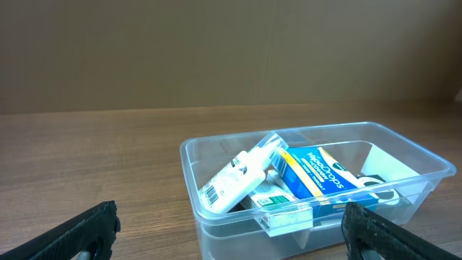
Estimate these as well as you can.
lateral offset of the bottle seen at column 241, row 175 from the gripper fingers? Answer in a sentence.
To line the gripper up with the bottle seen at column 241, row 175, it needs to move 1.1 centimetres to the right.
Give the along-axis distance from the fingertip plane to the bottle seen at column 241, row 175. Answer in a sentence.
The fingertips would draw even with the bottle seen at column 241, row 175 after a forward move of 15.0 centimetres.
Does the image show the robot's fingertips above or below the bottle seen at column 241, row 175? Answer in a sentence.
The robot's fingertips appear below the bottle seen at column 241, row 175 in the image.
